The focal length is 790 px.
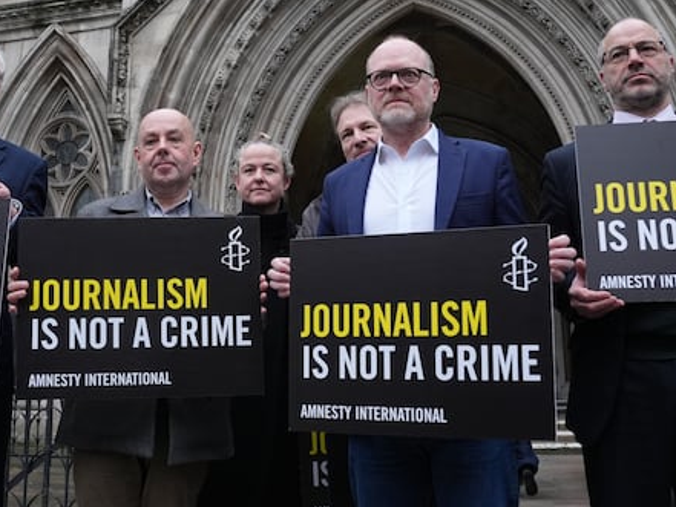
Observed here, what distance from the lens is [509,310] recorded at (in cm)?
257

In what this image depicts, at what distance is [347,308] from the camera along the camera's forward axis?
2.73 m

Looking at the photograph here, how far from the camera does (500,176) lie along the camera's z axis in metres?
2.86

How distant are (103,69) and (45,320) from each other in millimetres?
11335

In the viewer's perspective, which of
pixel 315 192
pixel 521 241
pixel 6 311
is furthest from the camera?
pixel 315 192

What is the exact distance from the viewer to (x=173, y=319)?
9.69 ft

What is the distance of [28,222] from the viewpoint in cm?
288

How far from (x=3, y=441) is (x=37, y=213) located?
0.94 m

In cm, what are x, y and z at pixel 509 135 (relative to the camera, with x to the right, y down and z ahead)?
(356, -247, 1663)

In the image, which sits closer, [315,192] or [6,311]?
[6,311]

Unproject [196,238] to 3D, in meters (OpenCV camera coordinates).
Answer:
(-0.53, -0.06, 2.96)

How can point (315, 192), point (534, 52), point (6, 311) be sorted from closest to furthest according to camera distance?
point (6, 311) → point (534, 52) → point (315, 192)

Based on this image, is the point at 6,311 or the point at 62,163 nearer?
the point at 6,311

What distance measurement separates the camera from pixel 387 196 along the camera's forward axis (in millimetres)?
2955

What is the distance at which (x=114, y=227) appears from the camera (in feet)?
9.66

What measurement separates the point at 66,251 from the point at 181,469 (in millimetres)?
949

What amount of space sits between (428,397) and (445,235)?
1.72ft

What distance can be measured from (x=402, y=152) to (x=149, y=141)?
3.50 ft

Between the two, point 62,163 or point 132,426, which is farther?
point 62,163

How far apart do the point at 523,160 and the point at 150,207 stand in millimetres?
14591

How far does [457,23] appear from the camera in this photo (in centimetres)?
1214

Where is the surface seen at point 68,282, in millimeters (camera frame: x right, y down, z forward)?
(-1019, 110, 2932)

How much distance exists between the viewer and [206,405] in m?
3.11
